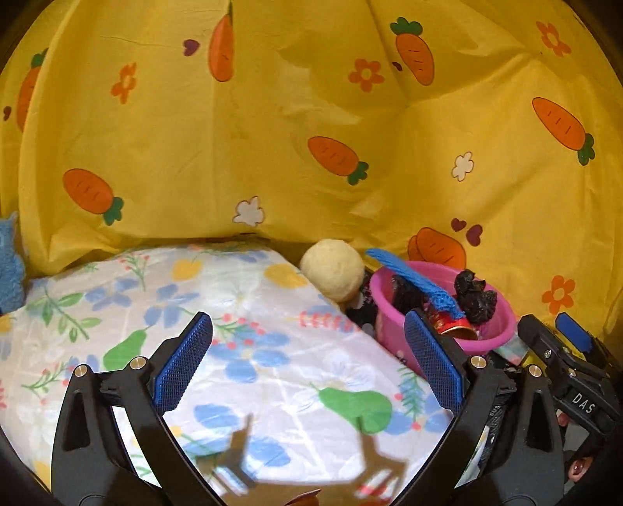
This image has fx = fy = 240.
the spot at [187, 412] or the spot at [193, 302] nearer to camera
The spot at [187, 412]
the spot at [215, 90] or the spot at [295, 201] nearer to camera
The spot at [215, 90]
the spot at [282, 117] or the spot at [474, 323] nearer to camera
The spot at [474, 323]
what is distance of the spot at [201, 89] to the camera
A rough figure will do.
28 centimeters
